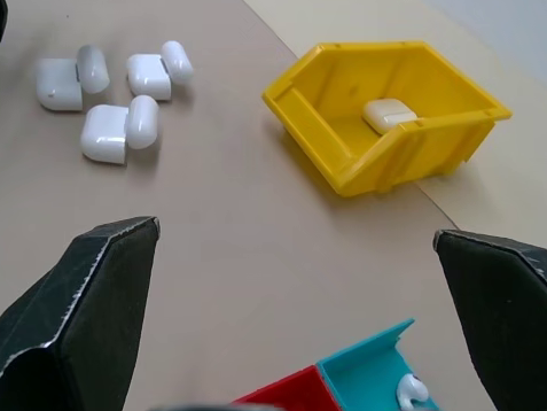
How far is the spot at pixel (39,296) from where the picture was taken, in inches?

Around 2.4 inches

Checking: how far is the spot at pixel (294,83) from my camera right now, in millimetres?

Around 364 millimetres

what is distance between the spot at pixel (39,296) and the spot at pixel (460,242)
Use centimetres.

Around 7.7 centimetres

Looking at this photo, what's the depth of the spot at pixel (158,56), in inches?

Around 14.8 inches

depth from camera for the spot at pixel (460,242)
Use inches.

Around 3.6 inches

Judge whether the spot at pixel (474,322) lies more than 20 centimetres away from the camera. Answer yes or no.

No

